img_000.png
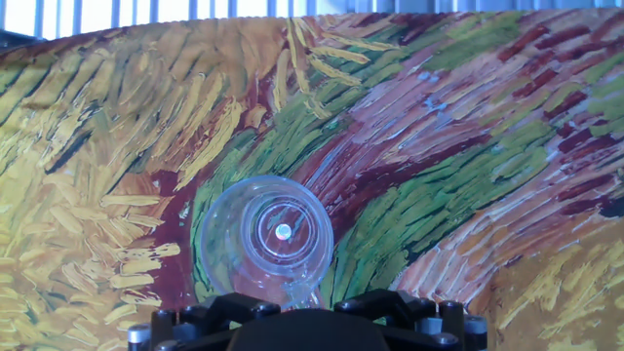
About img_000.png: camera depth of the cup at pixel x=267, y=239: 16.6 inches.
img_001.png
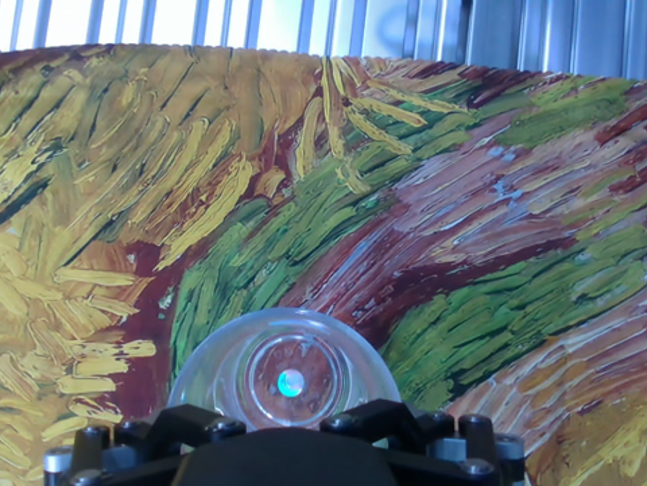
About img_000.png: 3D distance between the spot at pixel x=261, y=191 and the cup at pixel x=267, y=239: 1.8 inches.
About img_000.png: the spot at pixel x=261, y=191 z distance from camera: 16.6 inches.
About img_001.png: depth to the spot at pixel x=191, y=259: 17.2 inches.
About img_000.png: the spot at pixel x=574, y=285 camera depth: 16.1 inches.
